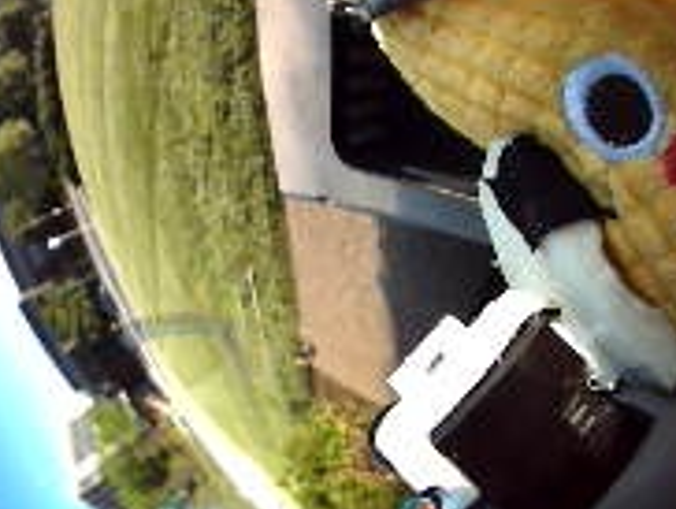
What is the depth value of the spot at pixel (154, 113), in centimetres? 207.7
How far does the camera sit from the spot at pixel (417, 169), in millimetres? 379
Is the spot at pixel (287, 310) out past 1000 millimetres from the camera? Yep.
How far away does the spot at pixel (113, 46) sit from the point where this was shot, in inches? 83.2
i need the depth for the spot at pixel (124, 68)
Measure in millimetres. 2148
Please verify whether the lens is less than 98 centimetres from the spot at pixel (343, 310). Nope.
